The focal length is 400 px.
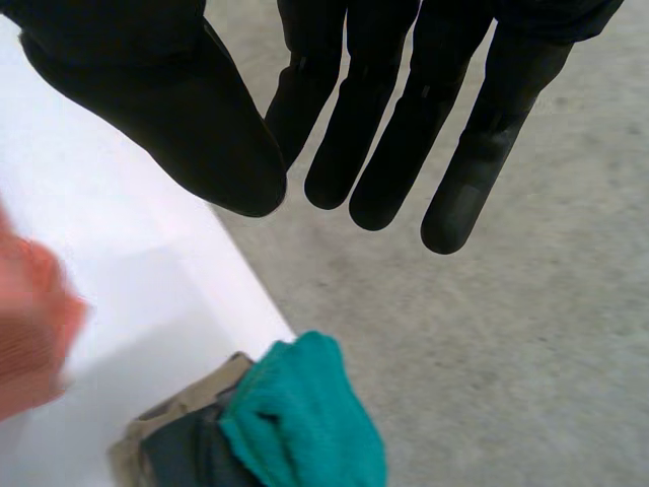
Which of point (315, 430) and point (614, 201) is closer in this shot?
point (315, 430)

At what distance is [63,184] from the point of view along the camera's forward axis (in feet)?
1.671

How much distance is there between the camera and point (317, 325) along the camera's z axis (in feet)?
2.538

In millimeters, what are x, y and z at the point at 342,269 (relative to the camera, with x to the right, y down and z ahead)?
(39, 54, 741)

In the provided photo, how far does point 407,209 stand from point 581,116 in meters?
0.293

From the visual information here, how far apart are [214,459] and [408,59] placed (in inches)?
24.59

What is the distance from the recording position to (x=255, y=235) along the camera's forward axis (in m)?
0.780

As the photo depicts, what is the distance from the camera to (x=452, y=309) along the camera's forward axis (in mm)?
696

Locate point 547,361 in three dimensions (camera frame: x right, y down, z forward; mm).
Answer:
(379, 204, 665)

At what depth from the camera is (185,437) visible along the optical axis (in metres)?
0.329

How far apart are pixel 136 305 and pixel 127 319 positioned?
0.086 ft

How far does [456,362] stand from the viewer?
0.709 meters

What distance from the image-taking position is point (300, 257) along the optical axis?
2.496 feet

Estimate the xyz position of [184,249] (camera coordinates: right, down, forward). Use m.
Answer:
(-0.221, 0.014, 0.646)

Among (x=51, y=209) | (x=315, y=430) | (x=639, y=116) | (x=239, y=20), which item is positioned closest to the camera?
(x=315, y=430)

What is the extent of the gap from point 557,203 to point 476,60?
0.845 feet

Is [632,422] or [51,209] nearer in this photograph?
[51,209]

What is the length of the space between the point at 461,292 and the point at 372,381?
9.54 inches

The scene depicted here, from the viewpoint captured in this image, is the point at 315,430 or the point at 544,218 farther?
the point at 544,218

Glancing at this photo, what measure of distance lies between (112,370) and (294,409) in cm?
24.6

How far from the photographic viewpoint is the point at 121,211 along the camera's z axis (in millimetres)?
571

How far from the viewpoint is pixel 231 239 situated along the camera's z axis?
0.792 meters

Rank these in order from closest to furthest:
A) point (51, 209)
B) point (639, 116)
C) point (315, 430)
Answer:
point (315, 430), point (51, 209), point (639, 116)
